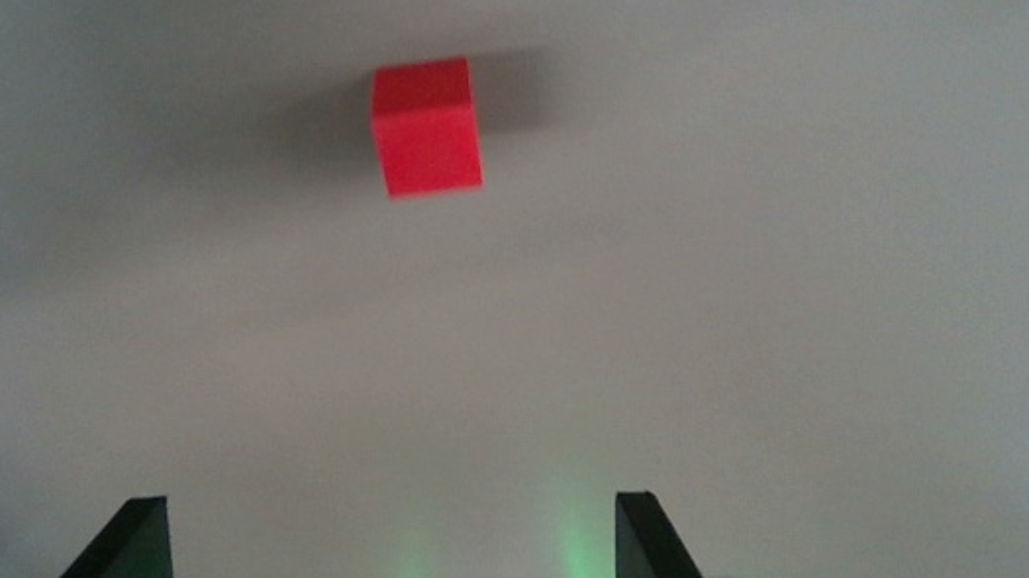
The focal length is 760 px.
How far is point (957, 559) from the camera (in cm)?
56.4
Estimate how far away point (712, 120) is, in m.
0.306
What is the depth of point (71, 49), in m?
0.278
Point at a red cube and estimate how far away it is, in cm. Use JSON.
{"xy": [424, 102], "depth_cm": 26.5}
